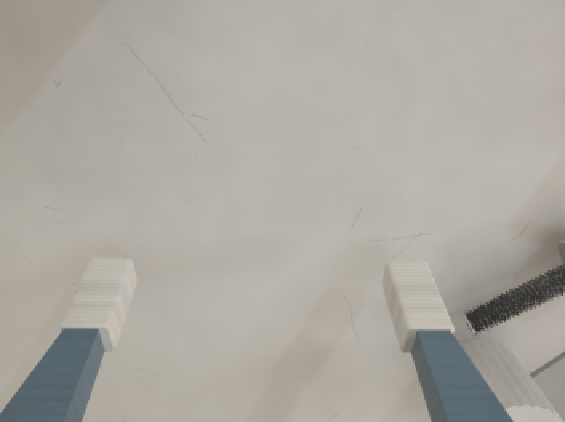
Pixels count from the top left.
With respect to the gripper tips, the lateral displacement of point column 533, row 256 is 8 cm to the right.
